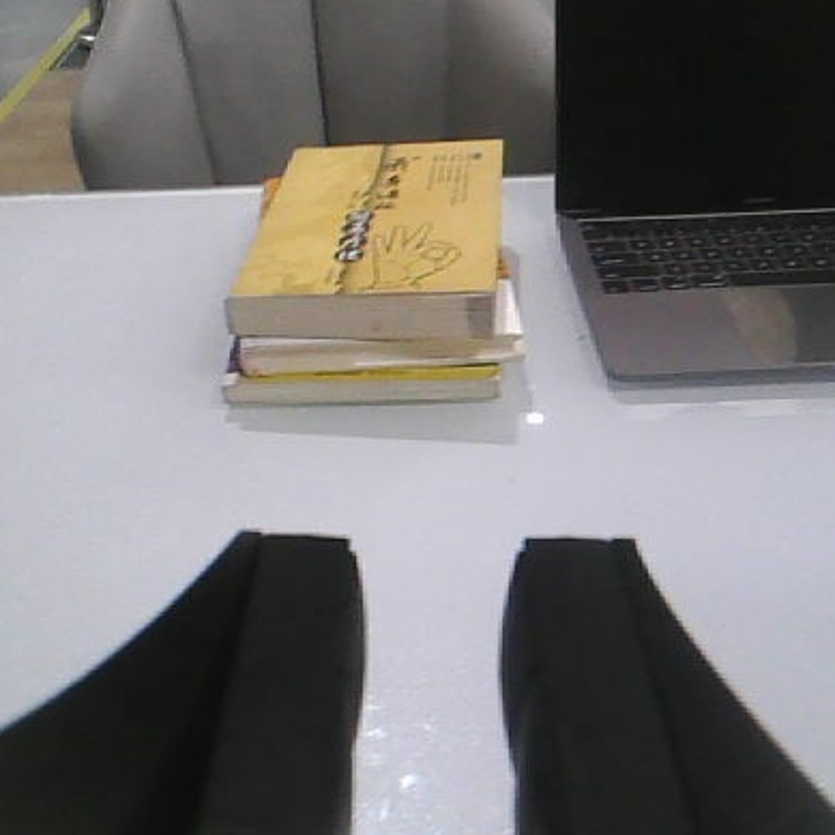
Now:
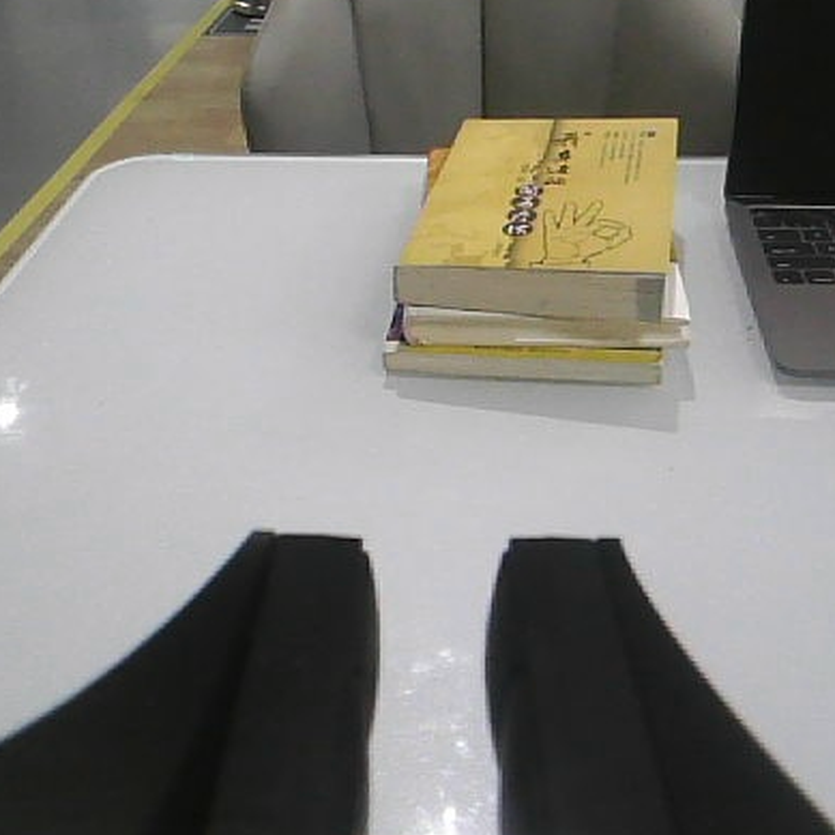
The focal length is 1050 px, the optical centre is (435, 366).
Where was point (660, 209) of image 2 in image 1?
[487, 228]
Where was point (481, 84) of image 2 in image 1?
[322, 112]
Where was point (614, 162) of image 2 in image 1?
[442, 184]
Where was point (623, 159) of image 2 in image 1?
[450, 182]
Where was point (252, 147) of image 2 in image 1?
[88, 183]
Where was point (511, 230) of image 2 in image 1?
[343, 257]
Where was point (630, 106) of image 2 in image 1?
[468, 127]
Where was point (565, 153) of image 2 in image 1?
[394, 178]
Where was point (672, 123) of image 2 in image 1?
[498, 144]
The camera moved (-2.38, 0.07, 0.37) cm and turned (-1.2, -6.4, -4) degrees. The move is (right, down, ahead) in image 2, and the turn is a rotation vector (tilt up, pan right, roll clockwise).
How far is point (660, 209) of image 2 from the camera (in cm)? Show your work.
In image 1: (487, 228)
Lens distortion: small
Without the rotation = (487, 228) rotated by (1.2, 6.4, 4) degrees = (616, 212)
Shift in x = 616 - 660 = -44 px
Pixels from centre = 616 - 435 = 181 px
Depth = (focal length × move right - pixels from centre × move ahead) / shift = (1050 × (-2.38) - 181 × 0.37) / (-44) = (-2499 - 66.97) / (-44) = -2565.97 / (-44) = 58.3 cm
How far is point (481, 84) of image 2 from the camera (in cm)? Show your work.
In image 1: (322, 112)
Lens distortion: small
Without the rotation = (322, 112) rotated by (1.2, 6.4, 4) degrees = (458, 87)
Shift in x = 458 - 481 = -23 px
Pixels from centre = 458 - 435 = 23 px
Depth = (focal length × move right - pixels from centre × move ahead) / shift = (1050 × (-2.38) - 23 × 0.37) / (-23) = (-2499 - 8.51) / (-23) = -2507.51 / (-23) = 109.0 cm
